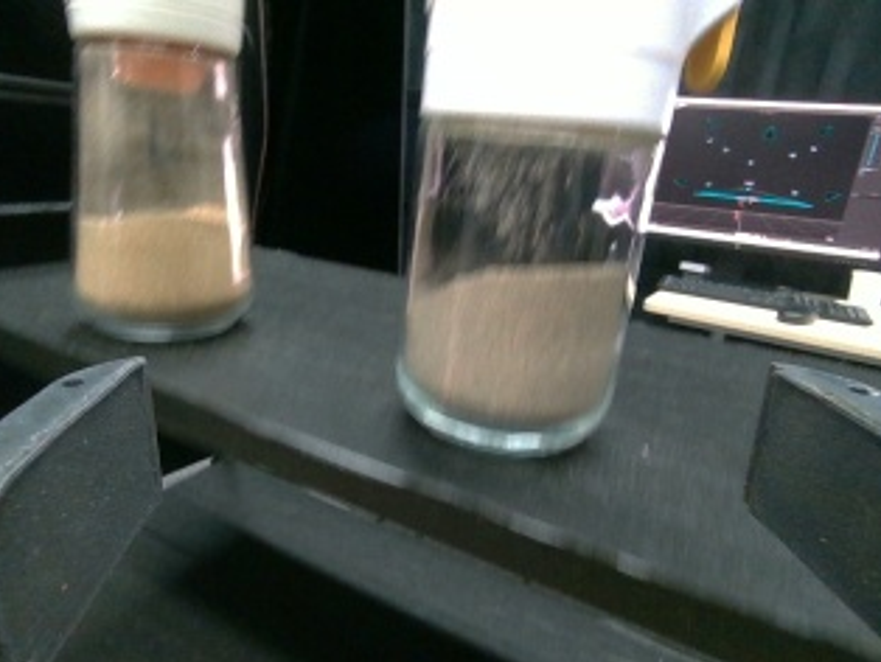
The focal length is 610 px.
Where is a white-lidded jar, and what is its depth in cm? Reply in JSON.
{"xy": [161, 223], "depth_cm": 19.3}
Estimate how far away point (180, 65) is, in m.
0.183
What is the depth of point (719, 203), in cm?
220.2
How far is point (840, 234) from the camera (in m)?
2.023
